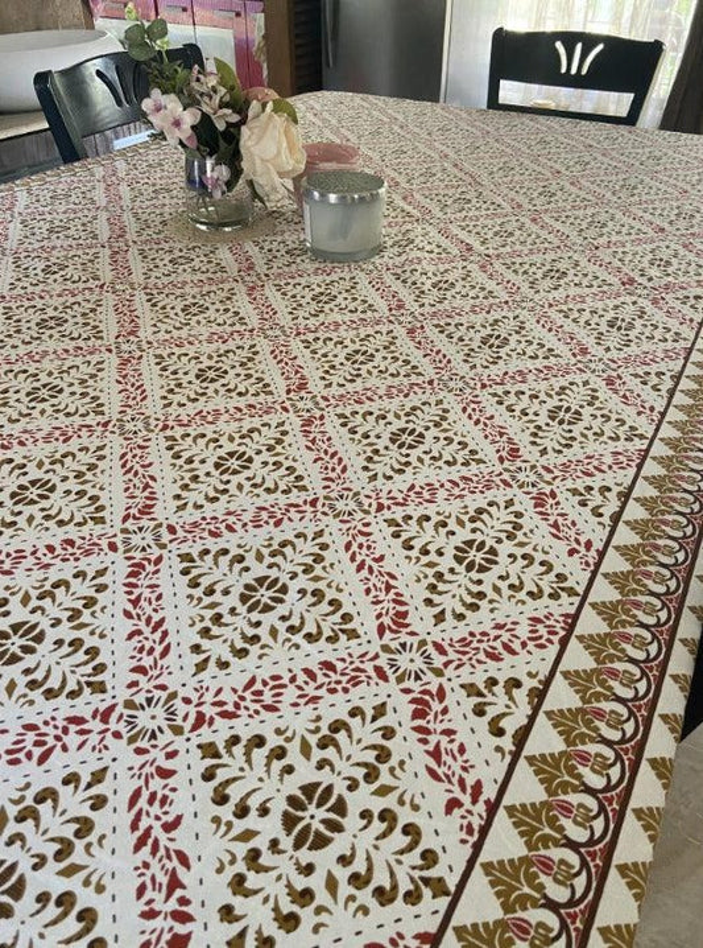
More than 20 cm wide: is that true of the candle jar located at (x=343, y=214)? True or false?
false
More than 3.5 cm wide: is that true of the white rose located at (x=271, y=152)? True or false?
true
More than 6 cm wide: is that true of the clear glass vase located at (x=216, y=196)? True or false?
true
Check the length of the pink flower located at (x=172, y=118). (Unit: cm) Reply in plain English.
Judging from the image, the pink flower located at (x=172, y=118) is about 8 cm long.
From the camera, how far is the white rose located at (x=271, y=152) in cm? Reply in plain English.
The z-distance from the camera to the white rose located at (x=271, y=152) is 133 cm.
